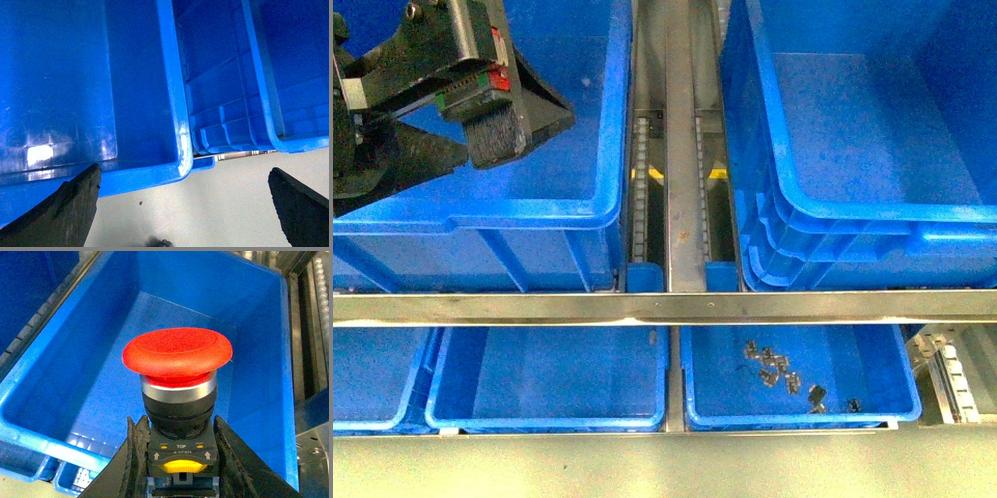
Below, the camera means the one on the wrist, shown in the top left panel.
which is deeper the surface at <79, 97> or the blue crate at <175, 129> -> surface at <79, 97>
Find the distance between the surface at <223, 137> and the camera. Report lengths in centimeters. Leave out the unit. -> 30.1
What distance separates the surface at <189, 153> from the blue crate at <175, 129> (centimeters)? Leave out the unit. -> 2.5
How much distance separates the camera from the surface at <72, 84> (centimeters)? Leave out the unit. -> 30.8
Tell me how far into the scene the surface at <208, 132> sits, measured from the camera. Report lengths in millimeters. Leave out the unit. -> 331
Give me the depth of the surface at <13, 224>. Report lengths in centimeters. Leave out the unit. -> 6.3
